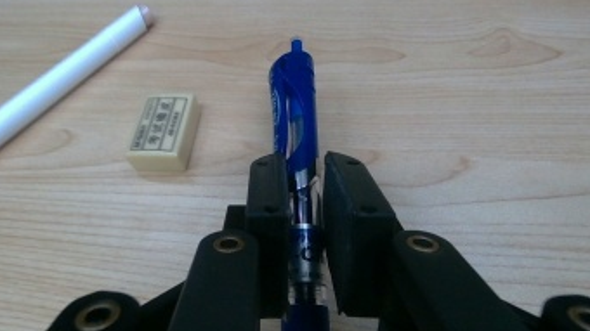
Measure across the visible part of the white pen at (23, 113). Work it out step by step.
Real size ≈ 1.4 cm
Edges: (11, 98), (30, 122)
Size in pixels = √((30 - 11)² + (122 - 98)²) = 31 px
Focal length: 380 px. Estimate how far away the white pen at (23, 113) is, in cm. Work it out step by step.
Distance from the camera = focal length · real size / size in pixels = 380 · 1.4 / 31 = 17.2 cm
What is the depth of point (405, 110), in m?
0.159
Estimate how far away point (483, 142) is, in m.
0.147
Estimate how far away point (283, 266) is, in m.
0.077
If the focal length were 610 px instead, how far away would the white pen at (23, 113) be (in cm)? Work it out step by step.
Distance from the camera = focal length · real size / size in pixels = 610 · 1.4 / 31 = 27.5 cm
